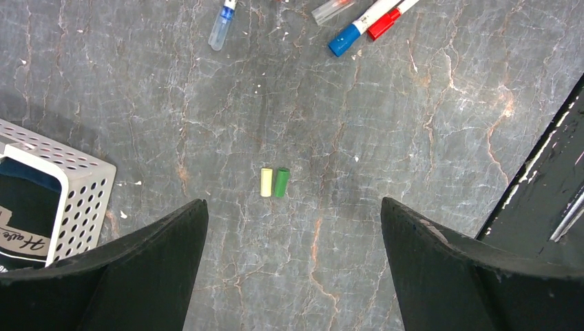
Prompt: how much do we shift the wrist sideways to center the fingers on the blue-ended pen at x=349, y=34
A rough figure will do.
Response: 6 centimeters to the right

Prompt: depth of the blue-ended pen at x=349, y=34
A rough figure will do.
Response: 29 centimeters

